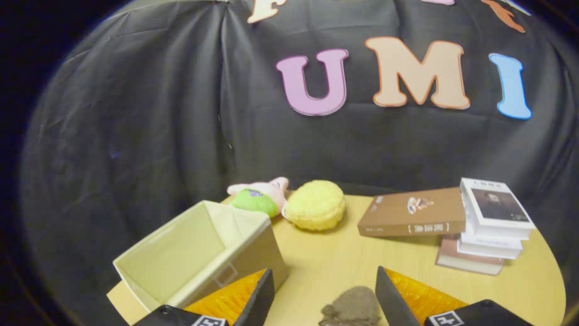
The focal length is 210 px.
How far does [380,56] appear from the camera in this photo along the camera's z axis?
609 mm

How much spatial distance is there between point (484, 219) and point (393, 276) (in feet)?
1.226

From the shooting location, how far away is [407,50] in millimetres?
546

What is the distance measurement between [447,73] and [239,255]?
2.737 feet

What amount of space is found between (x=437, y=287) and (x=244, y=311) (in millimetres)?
387

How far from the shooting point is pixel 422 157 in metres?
0.647

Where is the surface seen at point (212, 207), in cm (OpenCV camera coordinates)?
(-17.0, 10.2, 41.5)

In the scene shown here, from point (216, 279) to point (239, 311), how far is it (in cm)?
17.3

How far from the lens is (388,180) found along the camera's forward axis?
0.742 meters

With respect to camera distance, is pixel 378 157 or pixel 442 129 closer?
pixel 442 129

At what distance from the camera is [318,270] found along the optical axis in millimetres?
379

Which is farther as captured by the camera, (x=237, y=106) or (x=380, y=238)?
(x=237, y=106)

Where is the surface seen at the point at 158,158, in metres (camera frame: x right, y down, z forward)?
(-0.592, -0.050, 0.789)

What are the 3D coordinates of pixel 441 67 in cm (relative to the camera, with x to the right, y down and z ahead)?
(49.3, -41.8, 50.1)

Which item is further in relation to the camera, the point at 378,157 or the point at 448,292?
the point at 378,157

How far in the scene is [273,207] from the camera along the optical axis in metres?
0.587

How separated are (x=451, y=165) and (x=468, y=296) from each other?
56.4 cm

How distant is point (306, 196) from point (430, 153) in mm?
499

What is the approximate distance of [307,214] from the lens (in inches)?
19.23

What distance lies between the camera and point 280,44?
2.654ft

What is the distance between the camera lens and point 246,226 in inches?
14.44

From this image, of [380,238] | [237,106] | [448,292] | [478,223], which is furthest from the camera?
[237,106]

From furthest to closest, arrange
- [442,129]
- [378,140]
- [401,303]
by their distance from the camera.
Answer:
[378,140] → [442,129] → [401,303]
